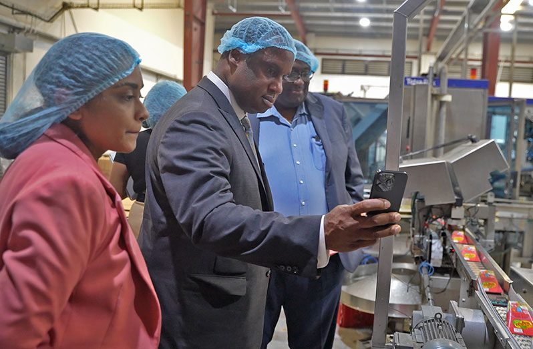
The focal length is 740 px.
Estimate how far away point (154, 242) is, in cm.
189.4
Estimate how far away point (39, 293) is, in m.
1.447
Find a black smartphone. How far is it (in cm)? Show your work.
Position in the image: (389, 188)
Endpoints: (385, 211), (392, 171)
Apparent span = √((392 - 385)² + (211 - 171)²) = 41 px
Real span ≈ 9.1 cm
Depth = focal length × real span / apparent span = 740 × 9.1 / 41 = 164.2 cm
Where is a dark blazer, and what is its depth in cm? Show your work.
Position in the image: (336, 157)
Endpoints: (314, 93), (359, 263)
Apparent span = √((359 - 314)² + (263 - 93)²) = 176 px
Real span ≈ 61.3 cm
Depth = focal length × real span / apparent span = 740 × 61.3 / 176 = 257.7 cm
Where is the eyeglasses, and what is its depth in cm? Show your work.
Position in the image: (298, 76)
Endpoints: (283, 77), (313, 74)
Apparent span = √((313 - 283)² + (77 - 74)²) = 30 px
Real span ≈ 10.4 cm
Depth = focal length × real span / apparent span = 740 × 10.4 / 30 = 256.5 cm
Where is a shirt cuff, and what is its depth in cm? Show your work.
Position in the image: (322, 247)
Endpoints: (322, 216), (322, 267)
Apparent span = 267 - 216 = 51 px
Real span ≈ 11.3 cm
Depth = focal length × real span / apparent span = 740 × 11.3 / 51 = 164.0 cm
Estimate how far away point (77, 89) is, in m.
1.580
